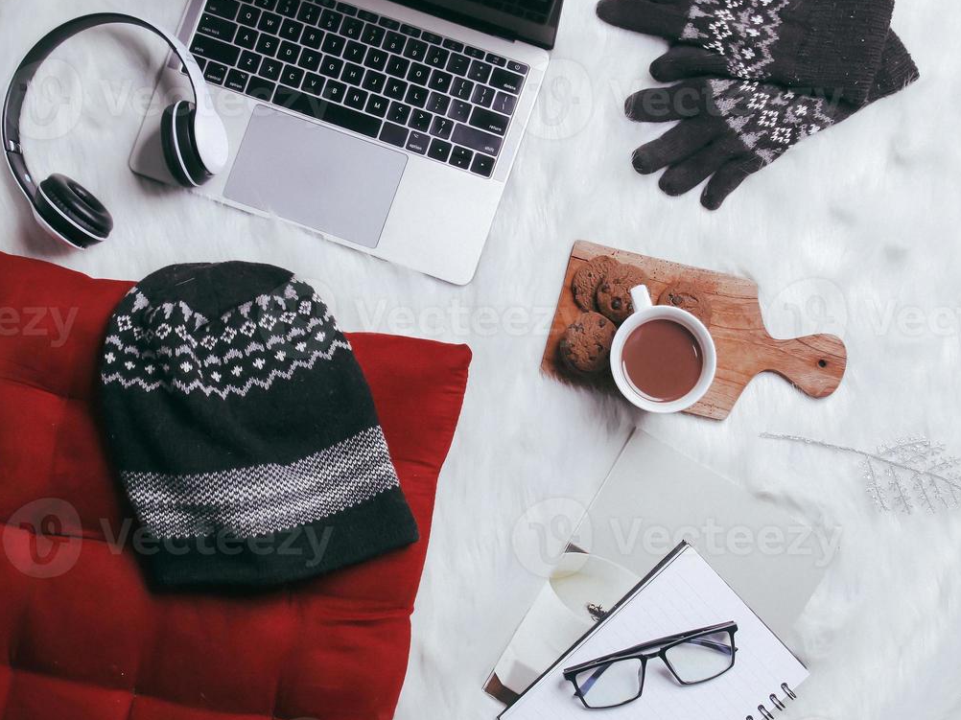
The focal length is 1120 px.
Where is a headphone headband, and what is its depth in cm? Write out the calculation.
Location: (46, 50)
Edges: (1, 123), (171, 33)
Size in the image = √((171 - 1)² + (123 - 33)²) = 192 px
Real size ≈ 15.2 cm
Distance = focal length · real size / size in the image = 1120 · 15.2 / 192 = 88.7 cm
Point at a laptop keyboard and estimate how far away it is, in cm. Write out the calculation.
Location: (358, 70)
Edges: (203, 16), (510, 123)
Size in the image = √((510 - 203)² + (123 - 16)²) = 325 px
Real size ≈ 27.8 cm
Distance = focal length · real size / size in the image = 1120 · 27.8 / 325 = 95.8 cm
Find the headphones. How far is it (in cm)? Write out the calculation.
Location: (176, 137)
Edges: (15, 179), (210, 98)
Size in the image = √((210 - 15)² + (179 - 98)²) = 211 px
Real size ≈ 17.0 cm
Distance = focal length · real size / size in the image = 1120 · 17.0 / 211 = 90.2 cm
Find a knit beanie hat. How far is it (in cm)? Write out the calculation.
Location: (244, 430)
Edges: (156, 272), (323, 571)
Size in the image = √((323 - 156)² + (571 - 272)²) = 342 px
Real size ≈ 26.5 cm
Distance = focal length · real size / size in the image = 1120 · 26.5 / 342 = 86.8 cm
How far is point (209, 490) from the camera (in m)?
0.855
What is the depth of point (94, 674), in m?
0.850
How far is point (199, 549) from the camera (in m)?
0.854
